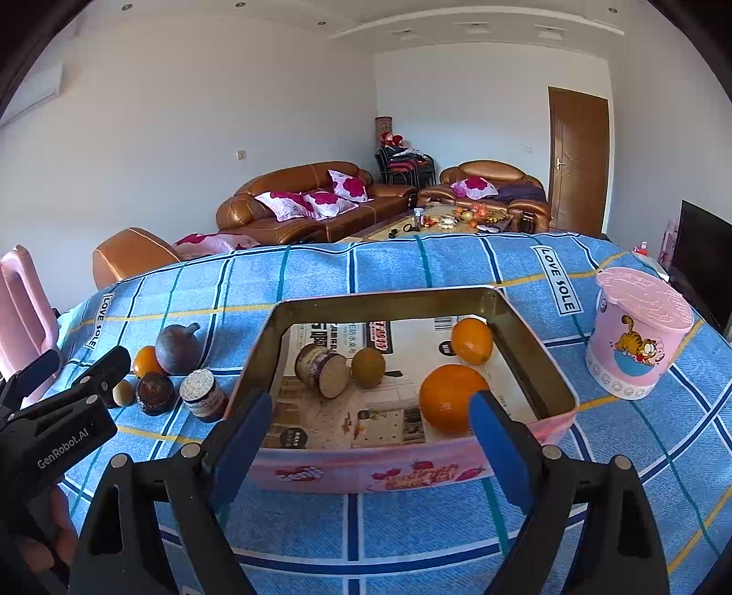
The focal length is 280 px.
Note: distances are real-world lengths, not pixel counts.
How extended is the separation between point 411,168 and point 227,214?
238.8cm

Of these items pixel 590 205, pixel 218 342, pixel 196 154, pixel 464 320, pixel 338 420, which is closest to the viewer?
pixel 338 420

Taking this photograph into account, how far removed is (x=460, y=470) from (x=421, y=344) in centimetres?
13.0

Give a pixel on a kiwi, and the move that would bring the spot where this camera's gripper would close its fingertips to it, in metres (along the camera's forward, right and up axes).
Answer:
(368,366), offset (0.073, -0.001, -0.001)

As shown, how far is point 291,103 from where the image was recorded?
2.347m

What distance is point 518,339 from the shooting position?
0.651ft

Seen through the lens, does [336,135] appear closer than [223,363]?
No

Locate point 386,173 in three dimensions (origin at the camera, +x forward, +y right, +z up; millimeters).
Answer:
(3493, 234, 1930)

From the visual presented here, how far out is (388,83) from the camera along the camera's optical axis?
3.224m

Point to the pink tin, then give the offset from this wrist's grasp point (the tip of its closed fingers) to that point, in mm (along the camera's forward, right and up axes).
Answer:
[366, 472], offset (-6, -2, -40)

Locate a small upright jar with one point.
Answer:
[204,394]

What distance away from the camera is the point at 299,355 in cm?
20.0

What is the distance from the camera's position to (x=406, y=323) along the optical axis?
258mm

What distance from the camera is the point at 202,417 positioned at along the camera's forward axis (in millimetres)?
179

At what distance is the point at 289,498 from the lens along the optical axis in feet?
0.446

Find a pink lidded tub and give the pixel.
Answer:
(641, 334)

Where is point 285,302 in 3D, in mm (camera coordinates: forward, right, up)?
(240, -73, 11)

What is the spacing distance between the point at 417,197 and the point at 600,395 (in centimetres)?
339.5

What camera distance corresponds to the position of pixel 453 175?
318.3cm

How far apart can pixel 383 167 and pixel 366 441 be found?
395.2cm

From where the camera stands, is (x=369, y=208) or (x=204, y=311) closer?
(x=204, y=311)
